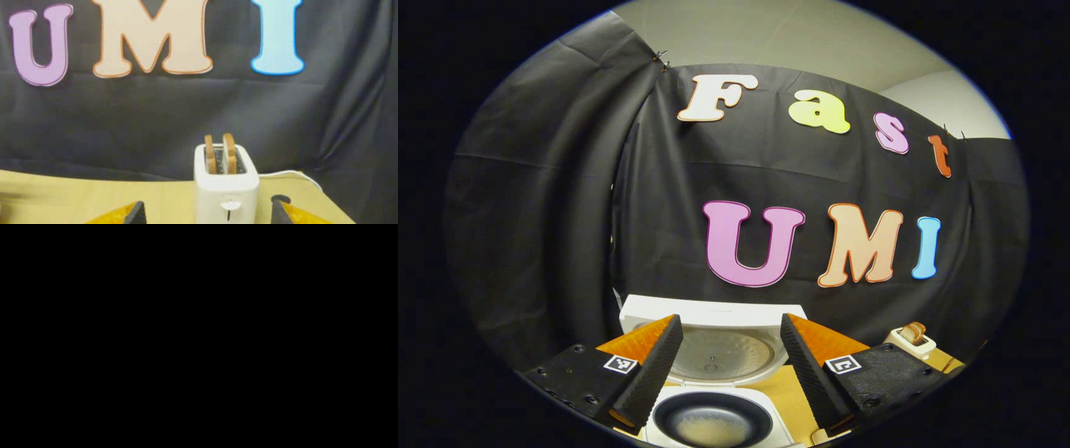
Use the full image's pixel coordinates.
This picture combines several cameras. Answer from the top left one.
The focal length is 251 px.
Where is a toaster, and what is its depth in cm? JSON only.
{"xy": [226, 192], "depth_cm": 43.6}
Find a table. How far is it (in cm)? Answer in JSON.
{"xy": [71, 202], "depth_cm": 54.4}
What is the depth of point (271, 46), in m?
0.76
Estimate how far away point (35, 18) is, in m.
0.64
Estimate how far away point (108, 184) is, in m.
0.66
